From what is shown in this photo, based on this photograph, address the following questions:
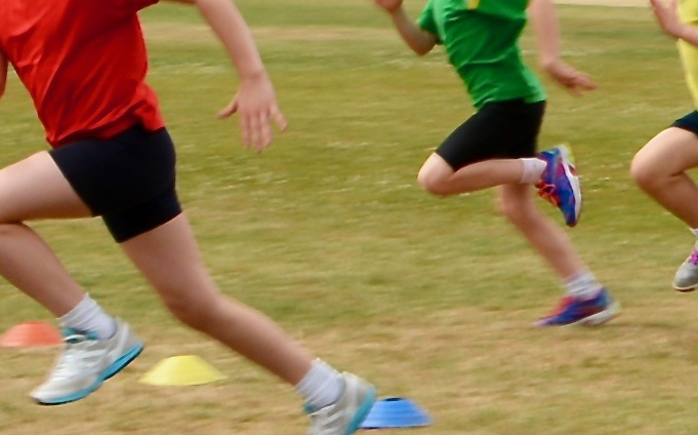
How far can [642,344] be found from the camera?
7.00 meters

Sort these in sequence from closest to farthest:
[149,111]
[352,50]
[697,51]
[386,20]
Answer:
[149,111] → [697,51] → [352,50] → [386,20]

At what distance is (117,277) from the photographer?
8381 millimetres

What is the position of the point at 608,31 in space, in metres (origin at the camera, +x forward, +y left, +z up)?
(19.74, -2.35, 1.68)

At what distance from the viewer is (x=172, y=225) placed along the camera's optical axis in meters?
5.60

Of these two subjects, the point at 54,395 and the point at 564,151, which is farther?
the point at 564,151

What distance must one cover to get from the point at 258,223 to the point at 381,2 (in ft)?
7.39

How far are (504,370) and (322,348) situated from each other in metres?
0.70

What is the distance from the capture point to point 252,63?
17.5 ft

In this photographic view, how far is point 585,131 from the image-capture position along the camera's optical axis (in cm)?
1252

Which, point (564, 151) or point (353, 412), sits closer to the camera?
point (353, 412)

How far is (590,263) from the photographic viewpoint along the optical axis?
8.58m

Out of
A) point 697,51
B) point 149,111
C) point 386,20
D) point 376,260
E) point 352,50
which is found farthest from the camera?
point 386,20

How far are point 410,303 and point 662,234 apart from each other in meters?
1.85

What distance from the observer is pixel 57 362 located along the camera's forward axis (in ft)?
20.4

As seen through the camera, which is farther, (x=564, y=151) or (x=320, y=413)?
(x=564, y=151)

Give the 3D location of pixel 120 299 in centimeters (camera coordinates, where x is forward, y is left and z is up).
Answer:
(796, 82, -29)

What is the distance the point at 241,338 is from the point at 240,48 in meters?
0.79

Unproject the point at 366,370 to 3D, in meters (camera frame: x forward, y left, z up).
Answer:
(6.69, -0.05, -0.46)

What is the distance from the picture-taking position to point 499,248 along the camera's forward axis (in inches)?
348

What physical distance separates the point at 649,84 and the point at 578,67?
1170mm

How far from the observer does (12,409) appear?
6.24m

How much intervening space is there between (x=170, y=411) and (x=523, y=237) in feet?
7.06
